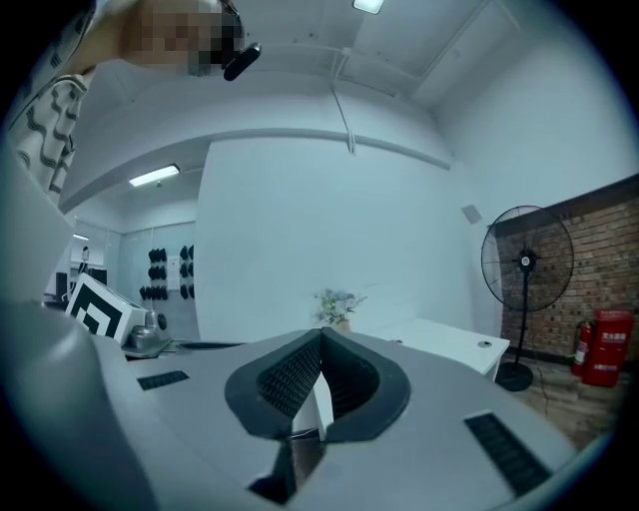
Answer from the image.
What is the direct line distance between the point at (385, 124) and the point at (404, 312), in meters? about 1.583 meters
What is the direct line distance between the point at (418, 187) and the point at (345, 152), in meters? about 0.682 meters
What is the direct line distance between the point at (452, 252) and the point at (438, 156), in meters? about 1.007 meters
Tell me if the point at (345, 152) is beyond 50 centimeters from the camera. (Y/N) Y
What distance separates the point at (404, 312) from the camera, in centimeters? about 89.6 centimeters
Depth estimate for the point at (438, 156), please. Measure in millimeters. about 1159 millimeters
